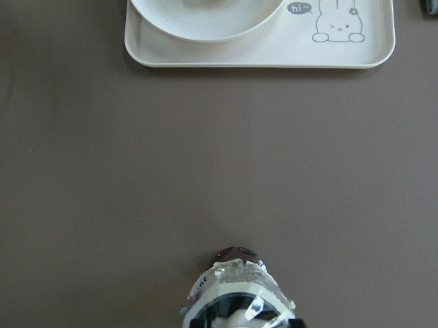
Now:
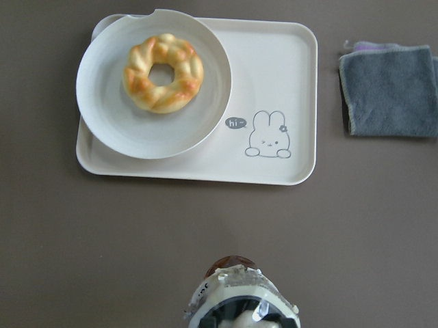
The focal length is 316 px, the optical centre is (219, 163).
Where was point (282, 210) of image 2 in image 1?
[358, 98]
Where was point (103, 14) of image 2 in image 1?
out of view
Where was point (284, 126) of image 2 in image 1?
[354, 9]
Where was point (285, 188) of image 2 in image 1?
[359, 74]
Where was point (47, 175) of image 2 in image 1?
[92, 73]
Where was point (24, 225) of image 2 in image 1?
[69, 126]
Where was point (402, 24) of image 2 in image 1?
out of view
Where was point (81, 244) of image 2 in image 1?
[134, 144]
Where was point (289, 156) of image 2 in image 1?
[362, 39]
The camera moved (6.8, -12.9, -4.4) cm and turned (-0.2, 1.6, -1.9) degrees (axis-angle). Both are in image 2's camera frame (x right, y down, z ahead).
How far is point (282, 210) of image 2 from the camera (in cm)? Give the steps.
Same point in image 1: (358, 98)
Lens distortion: small
With the camera's turn undone = (358, 98) rotated by (0.2, -1.6, 1.9) degrees = (350, 102)
Disparity in y = 102 − 210 = -108 px
Pixels from centre = 102 − 163 = -61 px
Depth = (focal length × move down − pixels from centre × move ahead) / disparity = (316 × (-12.9) − (-61) × (-4.4)) / (-108) = (-4076.4 − 268.4) / (-108) = -4344.8 / (-108) = 40.2 cm
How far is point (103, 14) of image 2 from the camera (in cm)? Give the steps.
Same point in image 1: out of view, so can't triangulate
Depth by eye ≈ 44.8 cm
